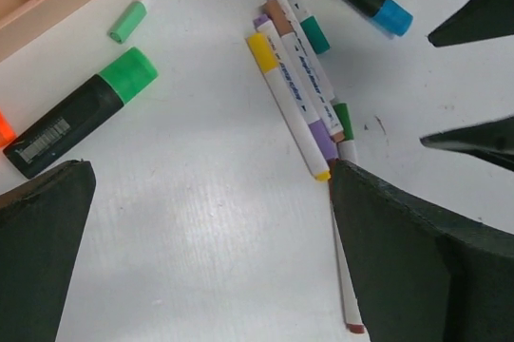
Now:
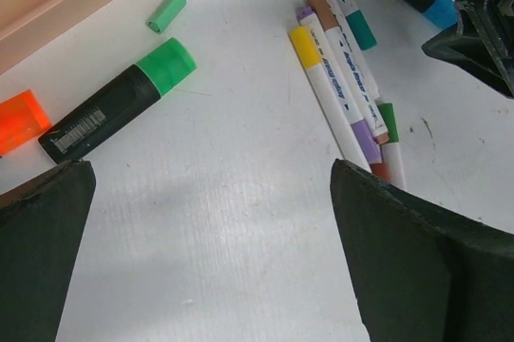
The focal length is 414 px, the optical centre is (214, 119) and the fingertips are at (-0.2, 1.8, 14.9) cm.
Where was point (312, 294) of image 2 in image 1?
[277, 288]
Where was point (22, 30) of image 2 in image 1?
out of view
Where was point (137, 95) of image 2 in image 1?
[100, 104]
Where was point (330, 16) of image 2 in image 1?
[285, 22]
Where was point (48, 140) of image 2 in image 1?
[13, 150]
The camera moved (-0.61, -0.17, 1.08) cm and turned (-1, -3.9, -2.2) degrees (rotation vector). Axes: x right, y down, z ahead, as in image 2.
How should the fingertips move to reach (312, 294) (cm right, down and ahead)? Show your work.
Match in image 1: (277, 288)
Lens distortion: small
With the camera's turn undone = (277, 288) rotated by (1, 3.9, 2.2) degrees = (299, 284)
Disparity in x = 299 − 312 = -13 px
Pixels from centre = 299 − 214 = 85 px
Depth = (focal length × move right − pixels from centre × move ahead) / disparity = (414 × (-0.61) − 85 × 1.08) / (-13) = (-252.54 − 91.8) / (-13) = -344.34 / (-13) = 26.5 cm
Right of the camera = (x − centre x) × depth / focal length = (312 − 214) × 26.5 / 414 = 6.3 cm
Down from the camera = (y − centre y) × depth / focal length = (294 − 119) × 26.5 / 414 = 11.2 cm
From the fingertips = (right, down, depth) − fingertips = (6.3, 11.2, 26.5) − (-0.2, 1.8, 14.9) = (6.5, 9.4, 11.6) cm
Is that point where the fingertips would close? no
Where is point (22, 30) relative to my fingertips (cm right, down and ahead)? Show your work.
Match in image 1: out of view, so can't triangulate
Depth ≈ 21.8 cm
Right of the camera = (x − centre x) × depth / focal length = (22 − 214) × 21.8 / 414 = -10.1 cm
Down from the camera = (y − centre y) × depth / focal length = (30 − 119) × 21.8 / 414 = -4.7 cm
From the fingertips = (right, down, depth) − fingertips = (-10.1, -4.7, 21.8) − (-0.2, 1.8, 14.9) = (-9.9, -6.5, 6.9) cm
Is that point where the fingertips would close? no
